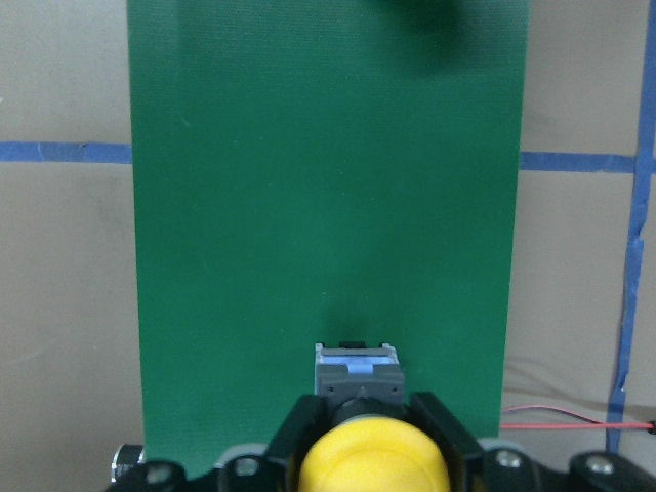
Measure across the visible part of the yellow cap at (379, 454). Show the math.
Actual size ≈ 3.2 cm
Edges: (308, 454), (441, 454)
Size in pixels = 441 − 308 = 133 px
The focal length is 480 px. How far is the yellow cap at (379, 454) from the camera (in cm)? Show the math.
Depth = focal length × actual size / size in pixels = 480 × 3.2 / 133 = 11.5 cm
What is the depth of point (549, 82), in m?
0.25
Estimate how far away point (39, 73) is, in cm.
24.4
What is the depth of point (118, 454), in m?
0.23
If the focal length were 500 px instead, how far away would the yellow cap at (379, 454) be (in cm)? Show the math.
Depth = focal length × actual size / size in pixels = 500 × 3.2 / 133 = 12.0 cm
